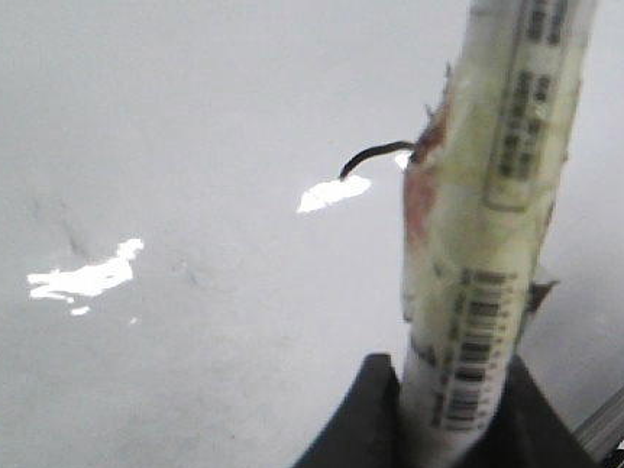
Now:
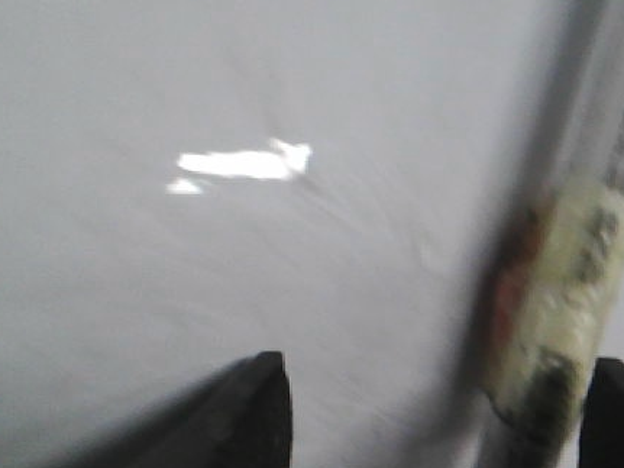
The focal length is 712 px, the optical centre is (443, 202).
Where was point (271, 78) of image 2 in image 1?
[70, 190]
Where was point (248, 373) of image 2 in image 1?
on the gripper
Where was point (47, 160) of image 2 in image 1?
out of view
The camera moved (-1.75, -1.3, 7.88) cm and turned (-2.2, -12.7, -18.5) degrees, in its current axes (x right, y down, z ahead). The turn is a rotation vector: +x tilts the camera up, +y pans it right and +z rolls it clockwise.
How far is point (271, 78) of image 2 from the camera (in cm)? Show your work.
In image 1: (70, 190)
Lens distortion: small
With the camera's turn undone = (70, 190) rotated by (2.2, 12.7, 18.5) degrees = (274, 80)
Shift in x = 274 − 271 = 3 px, too small to triangulate
Depth by eye ≈ 10.7 cm
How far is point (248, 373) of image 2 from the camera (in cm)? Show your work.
In image 1: it moves with the camera, so can't triangulate
Depth by eye ≈ 10.0 cm
